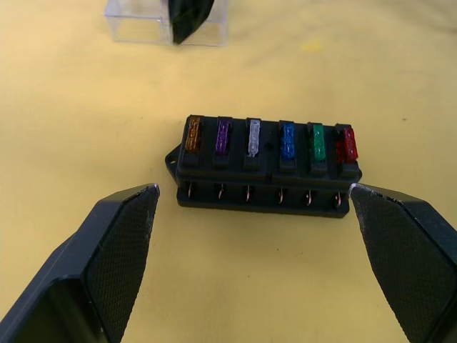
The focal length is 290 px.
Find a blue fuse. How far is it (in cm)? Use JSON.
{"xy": [288, 146], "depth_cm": 13.4}
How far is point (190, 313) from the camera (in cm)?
12.2
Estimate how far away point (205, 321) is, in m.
0.122
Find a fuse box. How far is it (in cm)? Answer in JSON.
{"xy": [254, 164], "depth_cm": 13.1}
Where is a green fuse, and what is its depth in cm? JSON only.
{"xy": [318, 146], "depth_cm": 13.5}
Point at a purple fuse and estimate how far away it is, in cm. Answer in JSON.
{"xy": [224, 123], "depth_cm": 14.5}
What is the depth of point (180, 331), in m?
0.117
